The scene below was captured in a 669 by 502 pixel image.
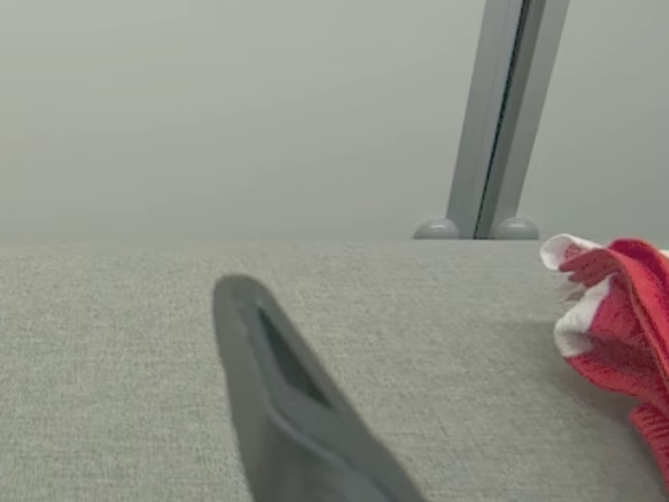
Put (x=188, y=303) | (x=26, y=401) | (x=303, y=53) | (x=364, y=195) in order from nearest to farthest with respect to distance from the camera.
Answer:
1. (x=26, y=401)
2. (x=188, y=303)
3. (x=303, y=53)
4. (x=364, y=195)

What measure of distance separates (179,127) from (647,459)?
501mm

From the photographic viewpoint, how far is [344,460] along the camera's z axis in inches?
3.01

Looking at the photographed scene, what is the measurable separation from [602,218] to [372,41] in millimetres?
285

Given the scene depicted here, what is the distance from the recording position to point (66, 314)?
357 mm

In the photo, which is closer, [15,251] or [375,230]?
[15,251]

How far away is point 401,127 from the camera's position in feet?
2.463

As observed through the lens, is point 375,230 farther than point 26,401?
Yes

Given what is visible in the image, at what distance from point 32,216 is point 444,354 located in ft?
1.634

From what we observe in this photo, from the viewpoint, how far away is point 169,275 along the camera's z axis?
404 mm

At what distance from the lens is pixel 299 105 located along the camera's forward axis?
0.722 m

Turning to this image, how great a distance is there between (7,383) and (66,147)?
437mm

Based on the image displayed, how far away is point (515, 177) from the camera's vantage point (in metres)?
0.801

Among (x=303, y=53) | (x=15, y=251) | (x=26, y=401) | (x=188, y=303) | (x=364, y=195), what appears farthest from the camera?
(x=364, y=195)

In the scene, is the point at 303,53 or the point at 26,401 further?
the point at 303,53

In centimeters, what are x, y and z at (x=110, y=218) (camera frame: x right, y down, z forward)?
(-21.0, -3.1, 74.1)

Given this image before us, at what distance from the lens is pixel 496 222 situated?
0.822 meters

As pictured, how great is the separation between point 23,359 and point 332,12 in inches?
18.16

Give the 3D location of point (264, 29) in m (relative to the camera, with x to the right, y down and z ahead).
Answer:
(-0.058, -0.188, 0.685)

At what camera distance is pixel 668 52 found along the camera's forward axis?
76.5 cm

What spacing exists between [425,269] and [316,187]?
340mm

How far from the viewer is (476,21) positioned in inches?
28.28

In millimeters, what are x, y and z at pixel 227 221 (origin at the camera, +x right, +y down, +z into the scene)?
(-98, -28, 753)
